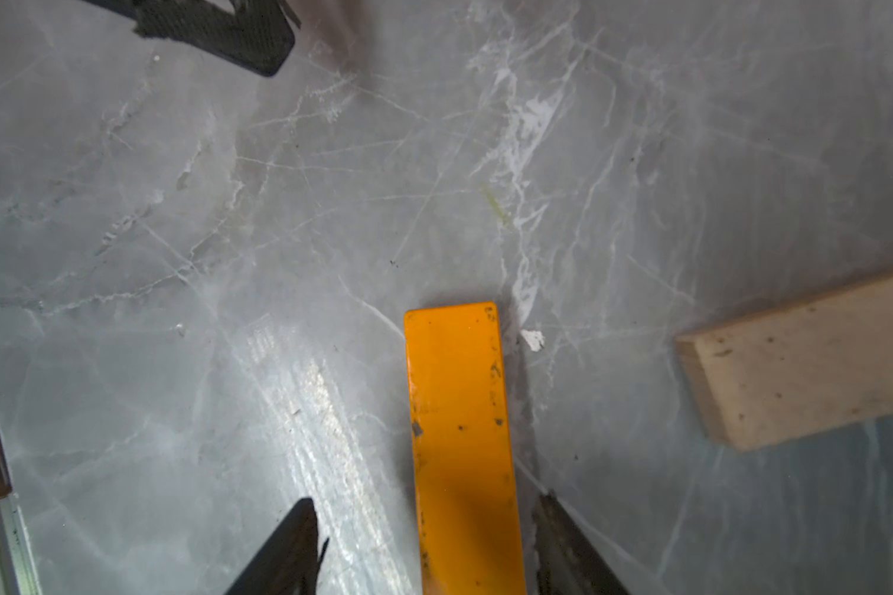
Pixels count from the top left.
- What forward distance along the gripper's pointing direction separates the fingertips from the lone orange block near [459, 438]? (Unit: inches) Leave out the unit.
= 0.9
